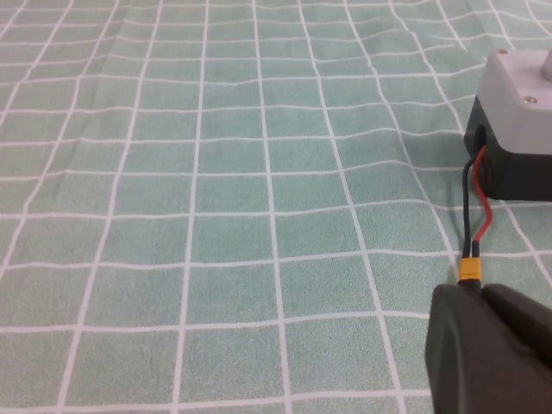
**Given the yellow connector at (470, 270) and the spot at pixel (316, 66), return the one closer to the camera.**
the yellow connector at (470, 270)

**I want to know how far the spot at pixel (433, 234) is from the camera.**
roughly 30.6 centimetres

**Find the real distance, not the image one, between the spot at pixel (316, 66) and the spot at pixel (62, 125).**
roughly 21.9 centimetres

